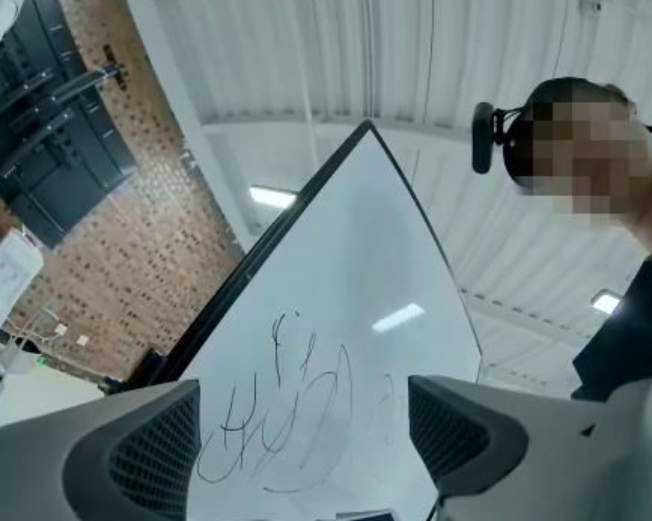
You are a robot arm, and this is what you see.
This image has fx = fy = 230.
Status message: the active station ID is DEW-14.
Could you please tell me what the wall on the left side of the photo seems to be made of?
It seems to be made of brick.
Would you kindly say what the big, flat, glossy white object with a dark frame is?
It is a whiteboard.
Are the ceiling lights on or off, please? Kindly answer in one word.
On
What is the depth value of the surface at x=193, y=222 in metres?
2.35 m
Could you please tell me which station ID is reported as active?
Station DEW-14
